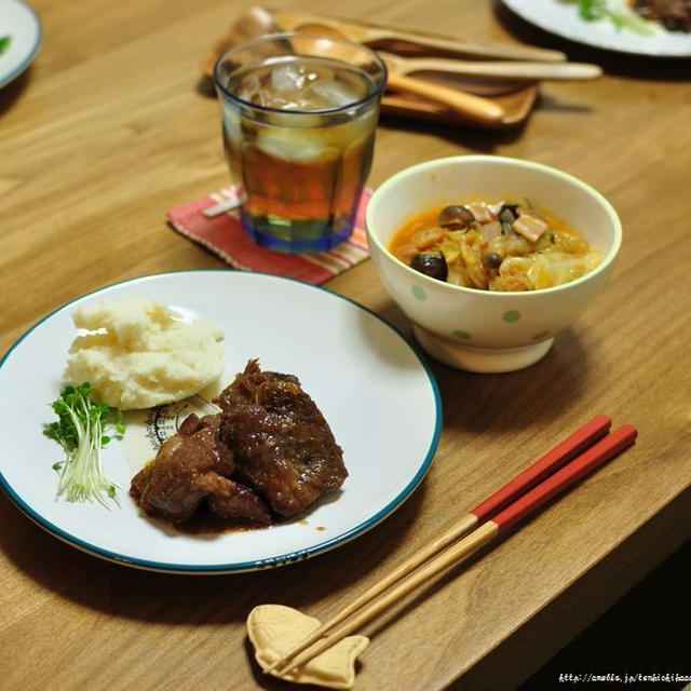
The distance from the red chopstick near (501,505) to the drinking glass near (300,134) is 240 mm.
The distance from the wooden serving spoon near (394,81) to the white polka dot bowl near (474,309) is 285 mm.
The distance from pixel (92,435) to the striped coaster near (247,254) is 186 mm.
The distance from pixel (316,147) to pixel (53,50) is 305 mm.
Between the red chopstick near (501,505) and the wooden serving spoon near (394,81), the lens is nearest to the red chopstick.
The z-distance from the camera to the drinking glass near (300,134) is 762 mm.
